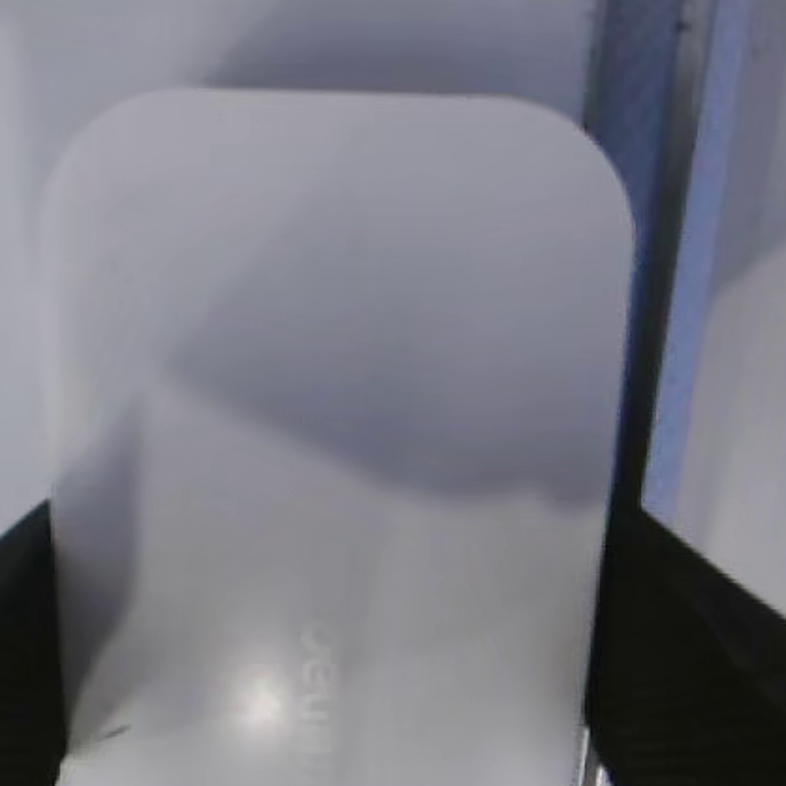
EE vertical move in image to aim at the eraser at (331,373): up
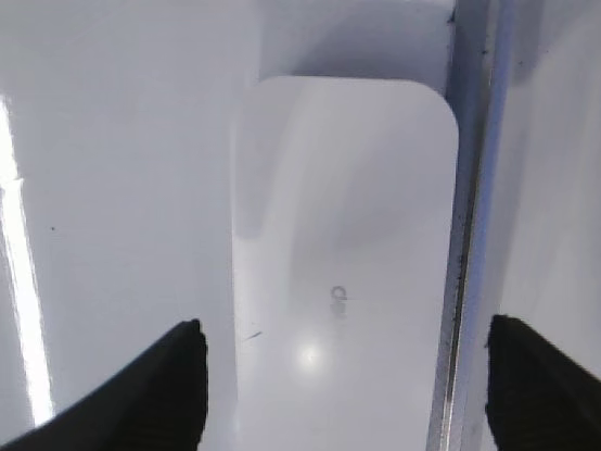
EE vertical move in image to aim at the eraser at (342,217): up
